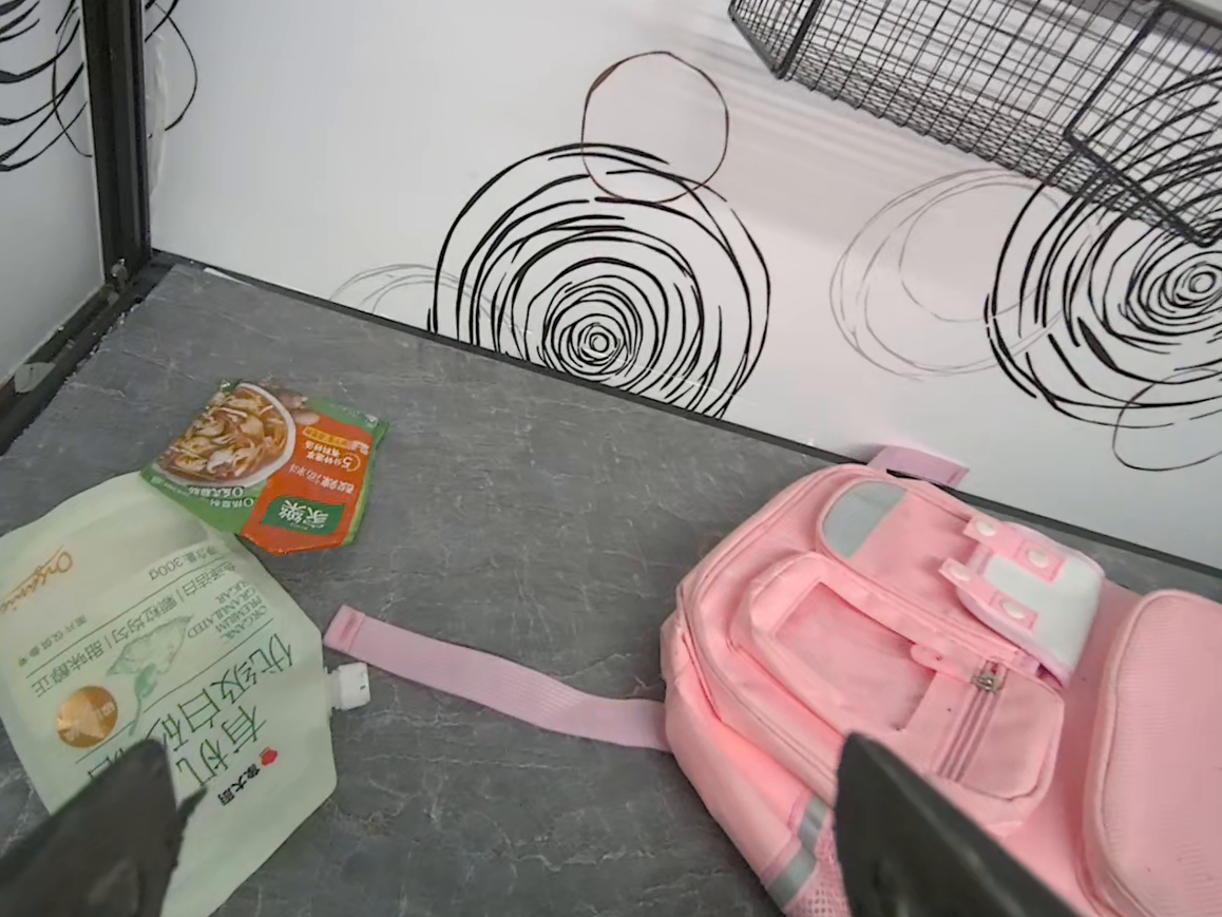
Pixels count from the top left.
Is the orange-green packet @ (267,467) too broad to fit between fingers with a 60 millimetres opening?
Answer: Yep
Seen from the wrist camera, is moving the pink fabric @ (626,722) toward the white spouted pouch @ (127,626) a move to the right or to the left?
Answer: Left
Look at the orange-green packet @ (267,467): is the pink fabric @ (626,722) to its left or its right in the photo?
Answer: Right
Taking the orange-green packet @ (267,467) as the starting point, is the pink fabric @ (626,722) up or down in the frame?
Answer: Down
in the photo, does the orange-green packet @ (267,467) have to go down or up to get to the white spouted pouch @ (127,626)?
Answer: Down
